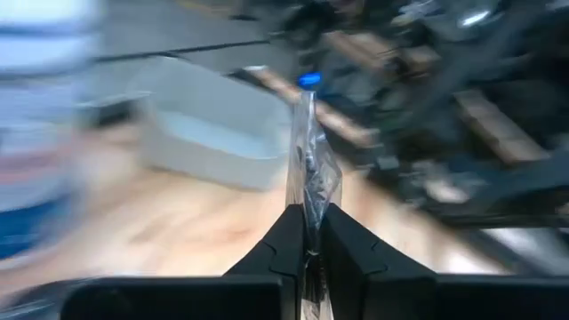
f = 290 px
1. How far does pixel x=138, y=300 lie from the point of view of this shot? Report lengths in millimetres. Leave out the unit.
35
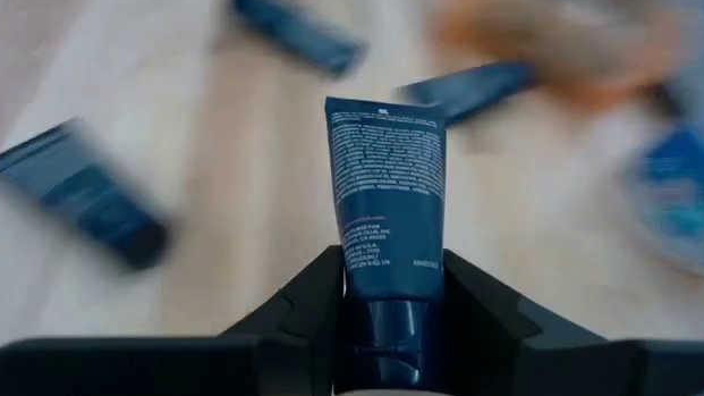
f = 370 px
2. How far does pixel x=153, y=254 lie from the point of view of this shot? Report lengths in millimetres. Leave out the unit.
162
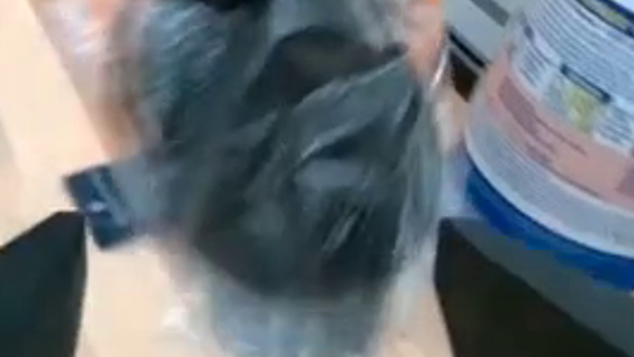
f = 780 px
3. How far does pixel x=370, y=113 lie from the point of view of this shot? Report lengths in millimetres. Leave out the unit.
182
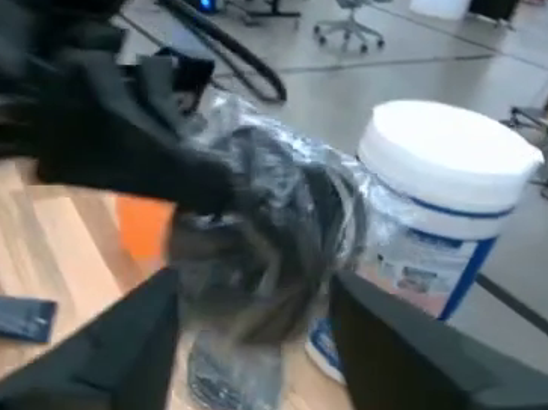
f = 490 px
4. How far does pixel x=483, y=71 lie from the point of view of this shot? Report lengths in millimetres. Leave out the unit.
4896
